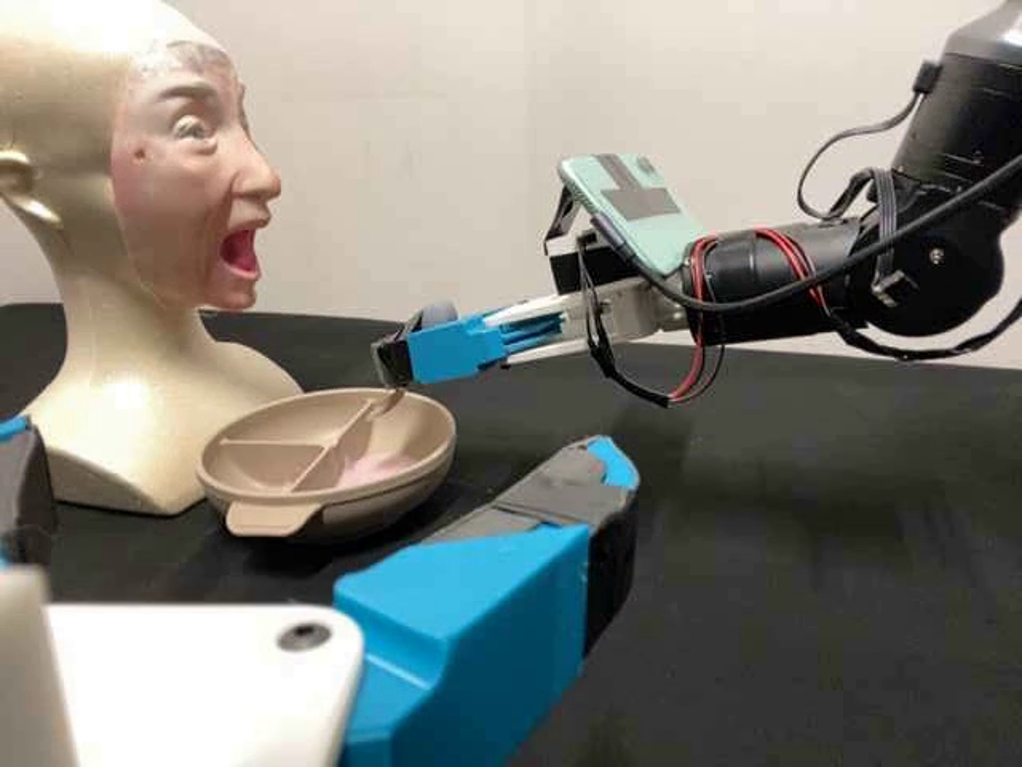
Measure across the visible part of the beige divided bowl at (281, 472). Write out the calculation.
Actual span ≈ 16.3 cm
Edges: (200, 462), (451, 462)
Apparent span = 451 − 200 = 251 px
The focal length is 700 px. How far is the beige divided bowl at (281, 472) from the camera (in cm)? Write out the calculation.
Distance from the camera = focal length × actual span ÷ apparent span = 700 × 16.3 ÷ 251 = 45.5 cm
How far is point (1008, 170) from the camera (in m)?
0.296
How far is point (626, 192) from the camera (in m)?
0.389
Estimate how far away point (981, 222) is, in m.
0.319
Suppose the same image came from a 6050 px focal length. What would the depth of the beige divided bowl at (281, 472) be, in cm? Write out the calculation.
Distance from the camera = focal length × actual span ÷ apparent span = 6050 × 16.3 ÷ 251 = 392.9 cm
